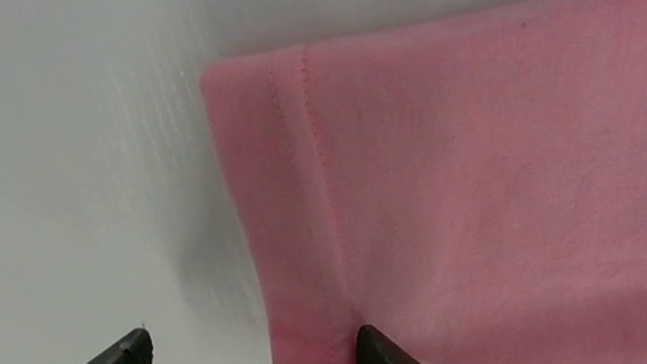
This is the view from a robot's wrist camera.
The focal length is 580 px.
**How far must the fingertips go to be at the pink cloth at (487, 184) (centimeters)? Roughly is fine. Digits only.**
7

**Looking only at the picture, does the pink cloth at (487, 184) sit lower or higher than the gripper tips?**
higher

